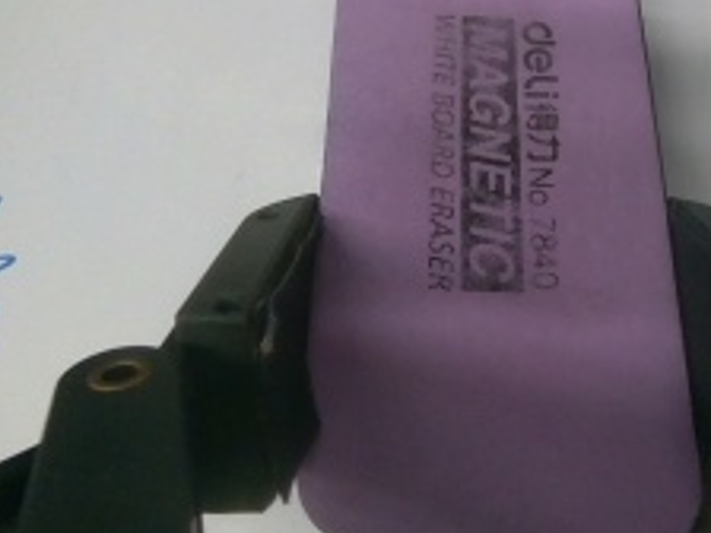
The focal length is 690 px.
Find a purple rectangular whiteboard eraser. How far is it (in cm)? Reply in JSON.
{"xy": [499, 375], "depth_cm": 8.5}
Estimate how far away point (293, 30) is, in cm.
18.3
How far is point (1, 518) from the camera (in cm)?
6.2
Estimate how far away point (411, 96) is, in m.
0.100
